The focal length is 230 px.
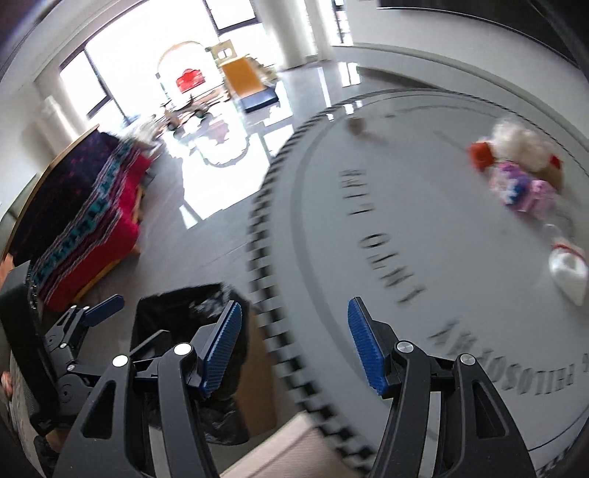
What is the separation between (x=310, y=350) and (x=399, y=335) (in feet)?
0.234

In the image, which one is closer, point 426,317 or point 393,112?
point 426,317

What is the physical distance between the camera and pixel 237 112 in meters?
1.797

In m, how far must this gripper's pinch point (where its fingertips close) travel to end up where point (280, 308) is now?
0.067

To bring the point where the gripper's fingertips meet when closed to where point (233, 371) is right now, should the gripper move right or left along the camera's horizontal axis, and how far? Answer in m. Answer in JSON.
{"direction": "left", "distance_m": 0.116}

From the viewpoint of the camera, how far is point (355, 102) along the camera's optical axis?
398 millimetres

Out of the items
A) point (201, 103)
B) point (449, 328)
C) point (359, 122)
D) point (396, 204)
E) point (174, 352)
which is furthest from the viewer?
point (201, 103)

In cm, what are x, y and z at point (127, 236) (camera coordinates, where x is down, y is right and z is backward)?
(-5.6, -77.5, -83.8)

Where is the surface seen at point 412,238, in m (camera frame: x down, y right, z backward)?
(-0.011, 0.113, -0.198)

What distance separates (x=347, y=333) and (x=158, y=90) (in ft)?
10.503

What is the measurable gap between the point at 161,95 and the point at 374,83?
97.51 inches

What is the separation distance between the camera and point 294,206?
259mm

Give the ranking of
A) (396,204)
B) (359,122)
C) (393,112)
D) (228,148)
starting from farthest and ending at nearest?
(228,148)
(393,112)
(359,122)
(396,204)

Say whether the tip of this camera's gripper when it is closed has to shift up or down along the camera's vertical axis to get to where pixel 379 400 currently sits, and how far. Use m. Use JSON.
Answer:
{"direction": "down", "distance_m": 0.074}

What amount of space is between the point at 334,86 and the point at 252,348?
2128 millimetres

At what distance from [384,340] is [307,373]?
0.331 feet

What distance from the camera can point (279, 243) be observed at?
23.5 cm

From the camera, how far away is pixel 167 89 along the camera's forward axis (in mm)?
1922

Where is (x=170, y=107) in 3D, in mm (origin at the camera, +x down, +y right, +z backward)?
(-1651, -1444, -1955)

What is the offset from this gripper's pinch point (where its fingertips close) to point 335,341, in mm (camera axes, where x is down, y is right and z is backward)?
(36, 30, -36)

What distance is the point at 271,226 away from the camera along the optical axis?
9.87 inches

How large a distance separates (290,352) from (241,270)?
2.007ft

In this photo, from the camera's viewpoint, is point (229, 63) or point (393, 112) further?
point (229, 63)

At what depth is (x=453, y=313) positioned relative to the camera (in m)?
0.148

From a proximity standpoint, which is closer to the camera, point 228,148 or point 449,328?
point 449,328

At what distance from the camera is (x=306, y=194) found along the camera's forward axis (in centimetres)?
26.6

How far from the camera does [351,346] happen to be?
0.159 meters
